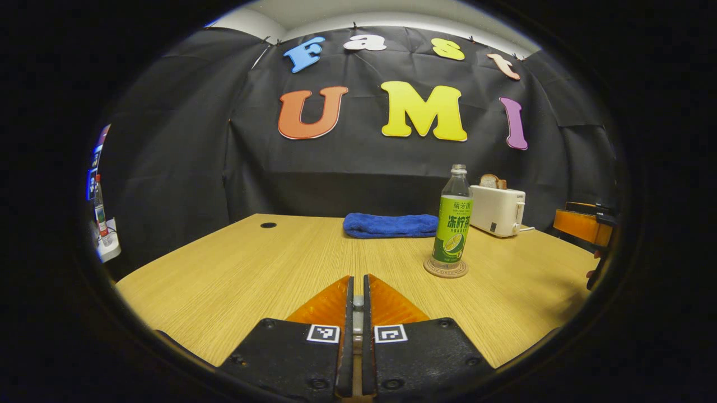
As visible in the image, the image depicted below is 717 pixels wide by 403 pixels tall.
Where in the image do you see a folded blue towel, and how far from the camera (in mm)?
[390,224], 506 mm

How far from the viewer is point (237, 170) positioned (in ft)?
2.199

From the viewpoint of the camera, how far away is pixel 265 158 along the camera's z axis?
2.163 ft

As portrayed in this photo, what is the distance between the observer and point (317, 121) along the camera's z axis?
2.082 ft

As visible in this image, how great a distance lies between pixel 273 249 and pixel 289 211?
1.153ft

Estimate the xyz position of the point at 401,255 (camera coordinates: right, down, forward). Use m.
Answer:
(0.092, 0.123, 0.358)

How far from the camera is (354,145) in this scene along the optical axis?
0.625 meters

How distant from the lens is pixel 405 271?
287 mm

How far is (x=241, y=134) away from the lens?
637 mm

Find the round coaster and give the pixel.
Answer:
[446,268]

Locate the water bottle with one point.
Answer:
(452,226)

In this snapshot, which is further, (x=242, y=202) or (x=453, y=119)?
(x=242, y=202)

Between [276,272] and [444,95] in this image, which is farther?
[444,95]

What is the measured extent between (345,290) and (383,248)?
0.936 ft

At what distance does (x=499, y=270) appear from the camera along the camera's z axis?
24.0 centimetres

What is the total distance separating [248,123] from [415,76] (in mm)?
773

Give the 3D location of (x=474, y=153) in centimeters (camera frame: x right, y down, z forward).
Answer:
(44.3, -21.9, 55.2)

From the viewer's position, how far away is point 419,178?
1.976 ft

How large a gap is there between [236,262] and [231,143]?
687 millimetres

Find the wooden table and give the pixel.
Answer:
(234, 268)

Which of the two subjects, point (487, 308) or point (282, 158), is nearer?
point (487, 308)

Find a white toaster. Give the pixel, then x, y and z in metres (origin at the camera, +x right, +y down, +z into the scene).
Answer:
[496, 210], at (0.394, 0.019, 0.400)
